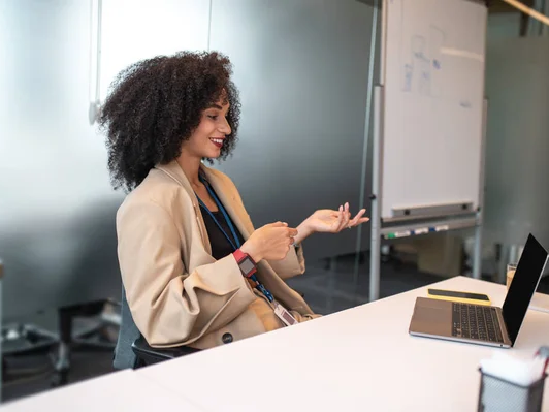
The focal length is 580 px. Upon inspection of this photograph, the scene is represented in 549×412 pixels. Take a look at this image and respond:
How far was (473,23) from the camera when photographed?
3819 millimetres

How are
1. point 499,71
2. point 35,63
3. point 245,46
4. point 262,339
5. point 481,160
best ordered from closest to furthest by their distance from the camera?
point 262,339, point 35,63, point 245,46, point 481,160, point 499,71

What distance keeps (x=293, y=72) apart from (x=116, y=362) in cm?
184

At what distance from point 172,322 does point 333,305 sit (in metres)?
2.14

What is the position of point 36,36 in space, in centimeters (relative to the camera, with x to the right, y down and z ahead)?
(-85, -61, 211)

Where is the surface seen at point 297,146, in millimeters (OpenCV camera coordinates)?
(126, -324, 3158)

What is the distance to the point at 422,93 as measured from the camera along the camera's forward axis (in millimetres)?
3442

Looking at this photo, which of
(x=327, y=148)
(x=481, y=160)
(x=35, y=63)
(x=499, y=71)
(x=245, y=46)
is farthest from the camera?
(x=499, y=71)

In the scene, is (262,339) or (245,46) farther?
(245,46)

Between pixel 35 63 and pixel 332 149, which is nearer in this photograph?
pixel 35 63

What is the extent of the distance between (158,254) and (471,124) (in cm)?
286

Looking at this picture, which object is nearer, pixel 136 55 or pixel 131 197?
pixel 131 197

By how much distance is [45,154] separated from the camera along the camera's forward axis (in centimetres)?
218

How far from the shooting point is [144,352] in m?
1.57

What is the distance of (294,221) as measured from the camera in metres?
3.15

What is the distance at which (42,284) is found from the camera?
7.24ft

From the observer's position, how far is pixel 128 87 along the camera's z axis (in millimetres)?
1887

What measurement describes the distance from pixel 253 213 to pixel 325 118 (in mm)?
764

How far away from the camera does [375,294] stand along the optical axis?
3.35m

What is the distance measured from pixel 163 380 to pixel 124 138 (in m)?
0.93

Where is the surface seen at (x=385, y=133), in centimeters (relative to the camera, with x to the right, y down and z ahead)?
(62, -40, 324)

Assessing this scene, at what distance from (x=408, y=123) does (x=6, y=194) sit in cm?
219

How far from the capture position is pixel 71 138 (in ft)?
7.34
